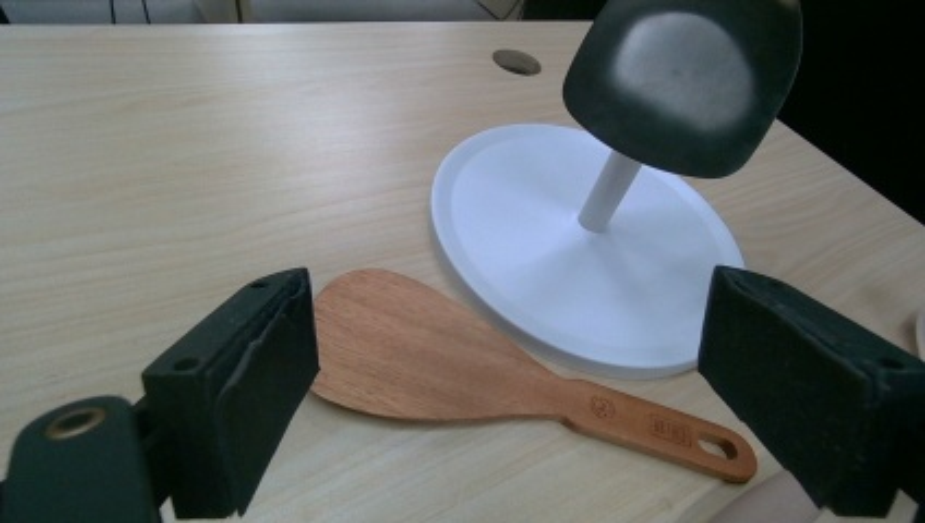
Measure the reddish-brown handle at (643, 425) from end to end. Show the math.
True size ≈ 9.7 cm
Opposite edges: (555, 397), (756, 463)
Size in the image = √((756 − 555)² + (463 − 397)²) = 212 px
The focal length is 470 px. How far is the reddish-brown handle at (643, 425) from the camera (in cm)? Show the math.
Distance from the camera = focal length × true size / size in the image = 470 × 9.7 / 212 = 21.5 cm
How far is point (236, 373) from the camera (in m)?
0.066
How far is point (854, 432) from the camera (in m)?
0.061
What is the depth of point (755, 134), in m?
0.192
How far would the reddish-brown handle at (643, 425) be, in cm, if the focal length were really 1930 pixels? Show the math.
Distance from the camera = focal length × true size / size in the image = 1930 × 9.7 / 212 = 88.3 cm
